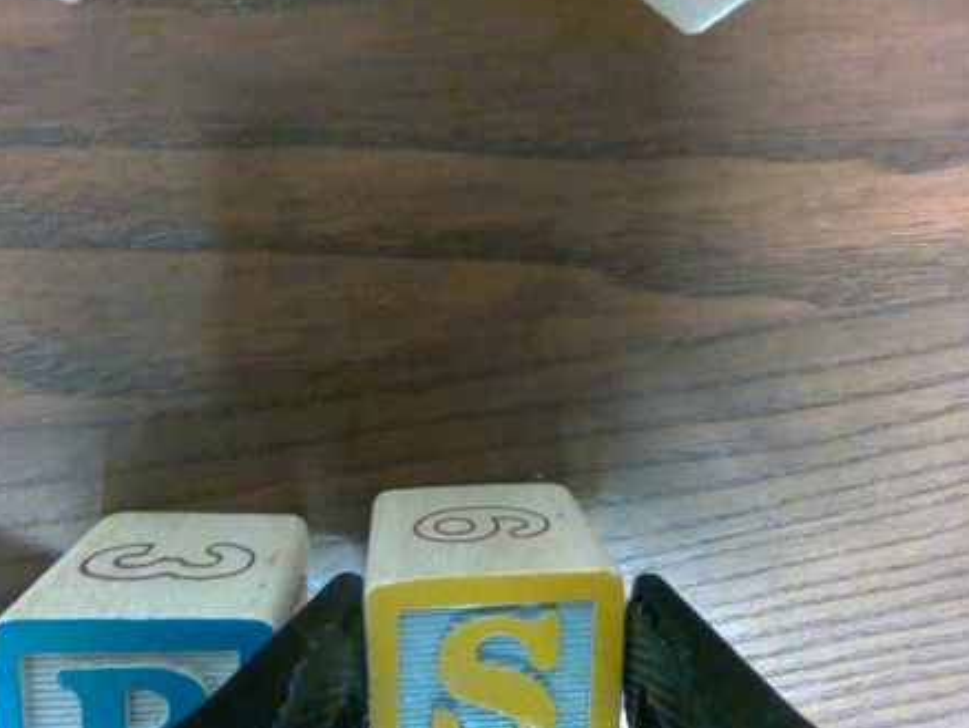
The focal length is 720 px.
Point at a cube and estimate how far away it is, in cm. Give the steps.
Pixel: (492, 572)
Opposite edges: (368, 624), (622, 620)
Size in the image = √((622 - 368)² + (624 - 620)²) = 254 px
Actual size ≈ 2.9 cm
Distance from the camera = focal length · actual size / size in the image = 720 · 2.9 / 254 = 8.2 cm
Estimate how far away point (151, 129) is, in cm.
9.6
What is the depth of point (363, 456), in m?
0.11
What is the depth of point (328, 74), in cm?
9.7
